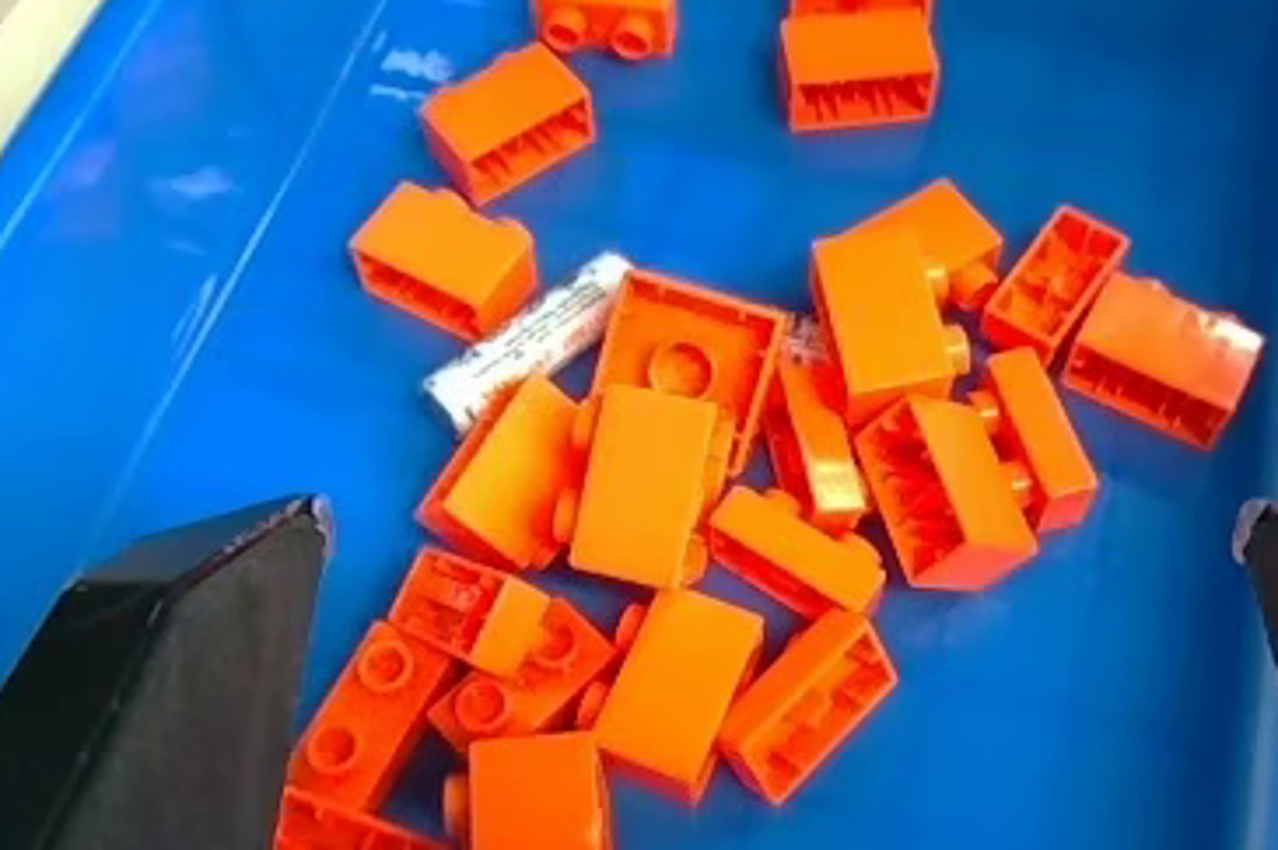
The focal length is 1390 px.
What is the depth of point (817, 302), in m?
0.243
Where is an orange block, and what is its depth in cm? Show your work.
Position in the image: (516, 120)
Edge pixels: (437, 162), (580, 79)
Apparent size = √((580 − 437)² + (162 − 79)²) = 165 px
Physical size ≈ 3.3 cm
Depth = focal length × physical size / apparent size = 1390 × 3.3 / 165 = 27.8 cm
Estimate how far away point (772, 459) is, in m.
0.246
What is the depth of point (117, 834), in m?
0.066
